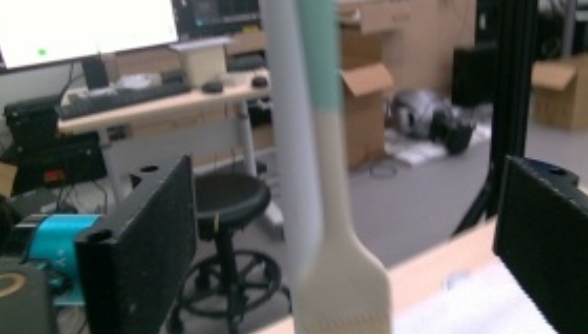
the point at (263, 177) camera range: 2.4 m
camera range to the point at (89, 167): 2.6 m
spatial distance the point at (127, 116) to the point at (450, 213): 1.4 m
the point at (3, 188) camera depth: 2.2 m
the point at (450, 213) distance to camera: 2.0 m
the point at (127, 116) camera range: 1.4 m
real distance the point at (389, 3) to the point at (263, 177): 1.4 m
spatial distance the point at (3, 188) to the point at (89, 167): 0.5 m
